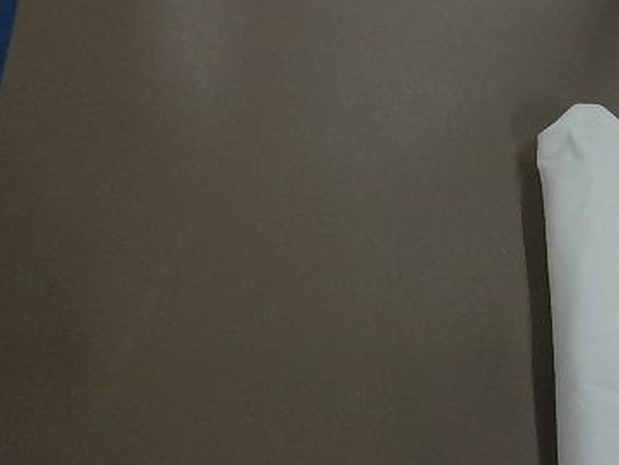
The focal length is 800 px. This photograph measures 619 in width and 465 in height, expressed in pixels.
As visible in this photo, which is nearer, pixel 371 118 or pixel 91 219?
pixel 91 219

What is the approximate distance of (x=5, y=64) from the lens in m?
0.337

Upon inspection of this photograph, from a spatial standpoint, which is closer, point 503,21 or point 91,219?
point 91,219

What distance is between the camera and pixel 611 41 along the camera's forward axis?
451 mm

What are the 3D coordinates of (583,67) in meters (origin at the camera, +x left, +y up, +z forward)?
(-0.156, 0.094, 0.437)

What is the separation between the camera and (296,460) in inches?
12.19

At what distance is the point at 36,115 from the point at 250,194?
0.090 m

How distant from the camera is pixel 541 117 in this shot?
16.28 inches

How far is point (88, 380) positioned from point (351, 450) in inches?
4.02

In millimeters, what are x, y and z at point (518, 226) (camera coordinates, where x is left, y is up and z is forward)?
(-102, 3, 382)

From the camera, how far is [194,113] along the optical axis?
13.91 inches

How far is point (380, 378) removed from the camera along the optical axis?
33.1cm

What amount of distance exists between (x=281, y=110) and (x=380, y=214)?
0.217 ft

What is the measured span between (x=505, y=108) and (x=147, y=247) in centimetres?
19.8

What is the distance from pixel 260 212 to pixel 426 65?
12.6 cm

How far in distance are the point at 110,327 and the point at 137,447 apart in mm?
45

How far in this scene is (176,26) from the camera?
14.47 inches

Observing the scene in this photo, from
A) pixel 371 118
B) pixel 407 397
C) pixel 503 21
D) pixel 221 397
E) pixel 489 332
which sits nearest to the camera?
pixel 221 397

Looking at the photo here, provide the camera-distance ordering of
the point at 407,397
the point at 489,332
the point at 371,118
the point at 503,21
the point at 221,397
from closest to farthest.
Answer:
the point at 221,397
the point at 407,397
the point at 489,332
the point at 371,118
the point at 503,21

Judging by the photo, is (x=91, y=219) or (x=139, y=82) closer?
(x=91, y=219)

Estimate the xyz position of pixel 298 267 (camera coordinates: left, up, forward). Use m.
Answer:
(0.004, -0.015, 0.340)

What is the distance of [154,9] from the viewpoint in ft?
1.205

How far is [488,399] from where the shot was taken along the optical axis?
342 mm
